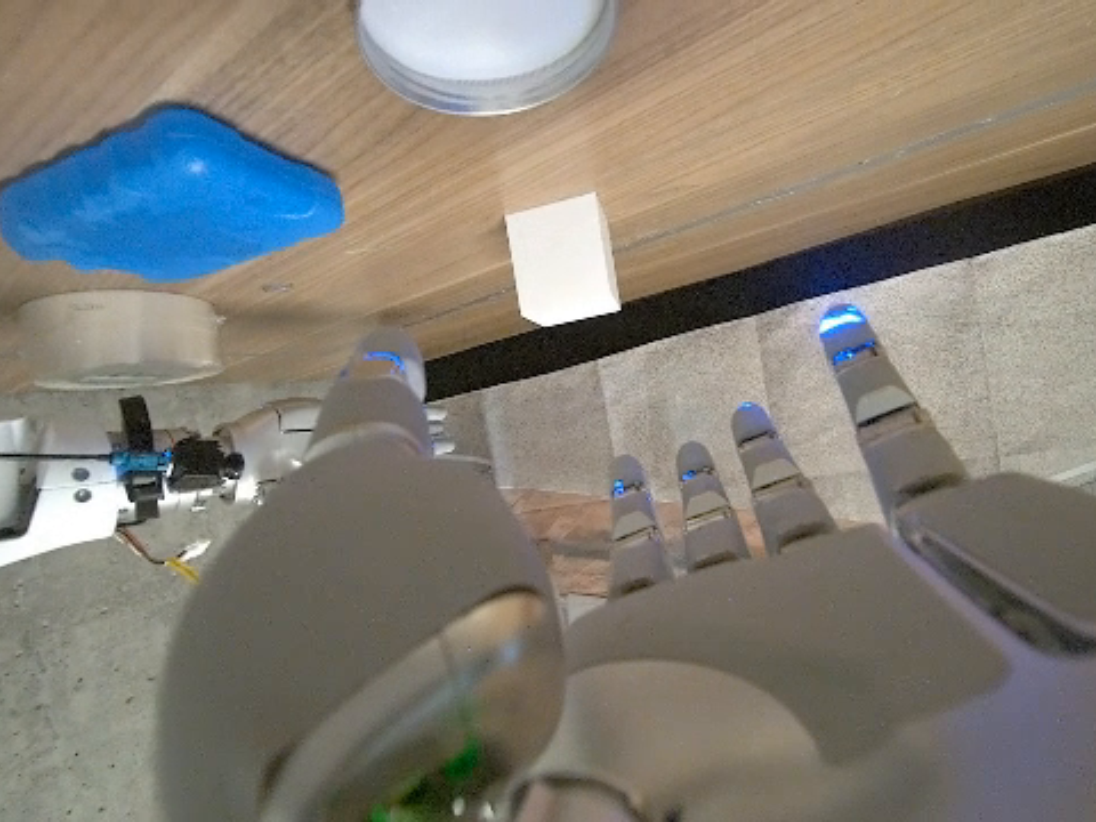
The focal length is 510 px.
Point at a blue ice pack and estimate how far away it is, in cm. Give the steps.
Location: (174, 202)
Endpoints: (13, 248), (284, 157)
Apparent span = sqrt((284 - 13)^2 + (248 - 157)^2) = 286 px
Physical span: about 12.8 cm
Distance from the camera = focal length * physical span / apparent span = 510 * 12.8 / 286 = 22.8 cm
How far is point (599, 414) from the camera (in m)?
0.75
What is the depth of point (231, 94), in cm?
19.5
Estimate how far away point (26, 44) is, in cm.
15.8
